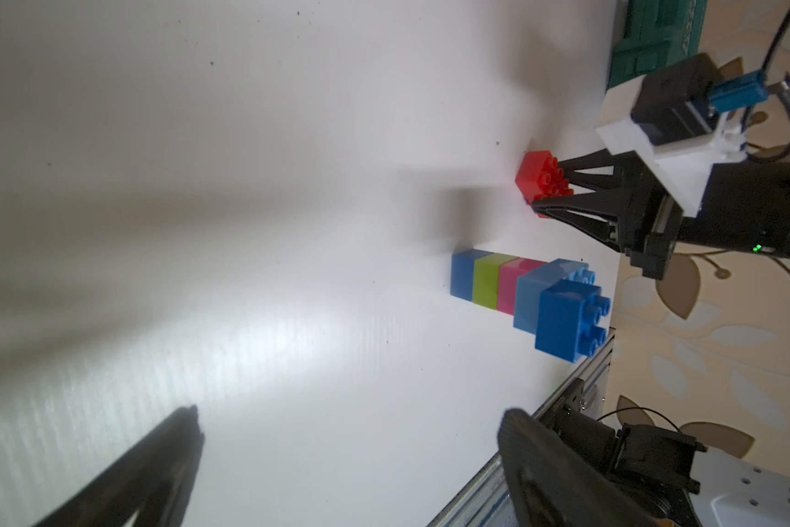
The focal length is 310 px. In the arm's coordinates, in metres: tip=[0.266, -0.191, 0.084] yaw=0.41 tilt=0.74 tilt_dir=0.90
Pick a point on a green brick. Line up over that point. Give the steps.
Green brick: at (485, 295)
Going straight down, the gripper lands at: (258, 342)
Gap right in the image ~ 0.156 m
Gap up in the image ~ 0.000 m
Image right, in the arm's axes = (cos(yaw), sin(yaw)) = (cos(0.41), sin(0.41)) = (0.917, 0.399)
Image up, in the arm's axes = (-sin(yaw), cos(yaw)) = (-0.399, 0.917)
Move = gap right * image right + gap up * image up = 0.156 * (0.917, 0.399) + 0.000 * (-0.399, 0.917) = (0.143, 0.062) m
Target = tip + move = (0.266, -0.191) + (0.143, 0.062) = (0.409, -0.129) m
Distance to move = sqrt(0.143**2 + 0.062**2) = 0.156 m
Already lined up (within 0.02 m)? 0.156 >= 0.02, so no
